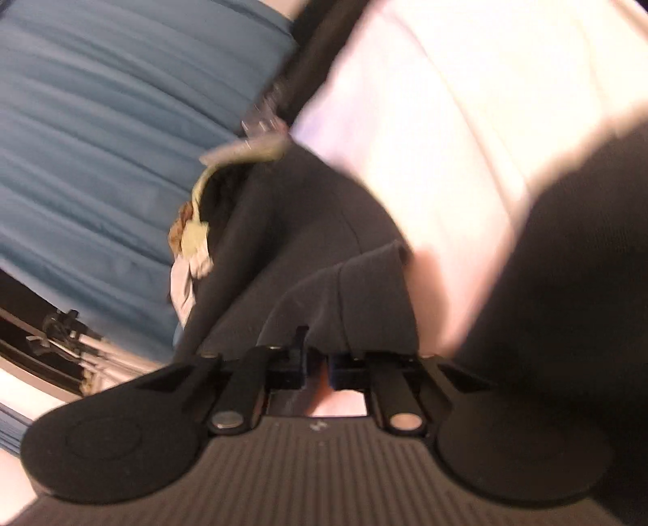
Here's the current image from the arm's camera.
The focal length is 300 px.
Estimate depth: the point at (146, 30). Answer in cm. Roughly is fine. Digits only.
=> 88
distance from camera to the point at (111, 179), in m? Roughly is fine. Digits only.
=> 1.04
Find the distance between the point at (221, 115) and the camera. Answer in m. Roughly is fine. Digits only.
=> 1.17
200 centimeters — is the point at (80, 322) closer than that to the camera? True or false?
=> true
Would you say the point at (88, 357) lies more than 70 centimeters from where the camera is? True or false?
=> true
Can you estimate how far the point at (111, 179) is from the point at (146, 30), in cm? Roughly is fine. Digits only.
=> 71
